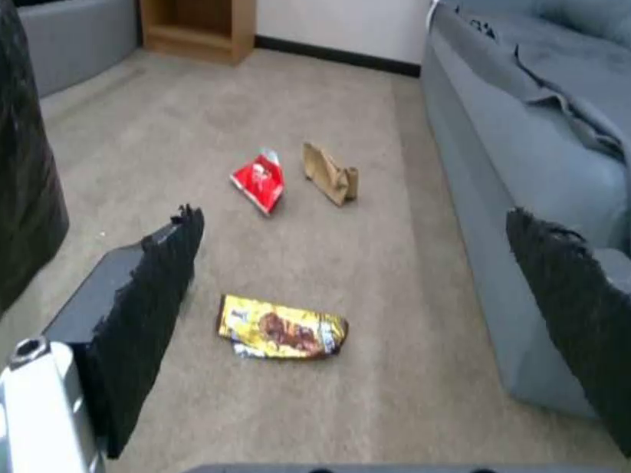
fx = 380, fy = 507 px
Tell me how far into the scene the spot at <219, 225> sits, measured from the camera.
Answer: Its depth is about 786 millimetres.
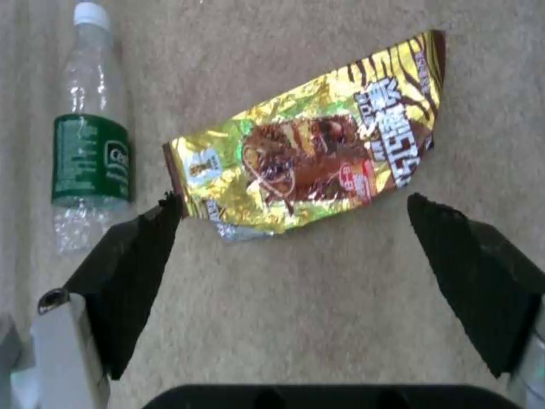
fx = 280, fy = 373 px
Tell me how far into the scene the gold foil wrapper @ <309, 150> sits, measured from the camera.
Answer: Its depth is about 193 millimetres.
